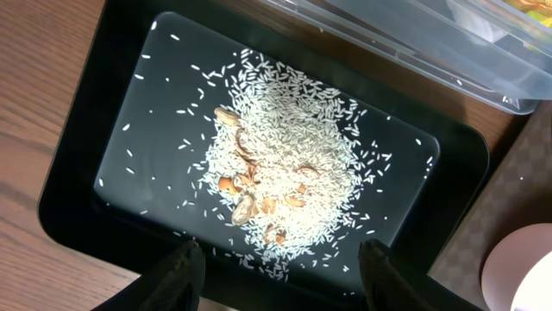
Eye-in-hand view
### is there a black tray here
Yes.

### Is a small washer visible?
No.

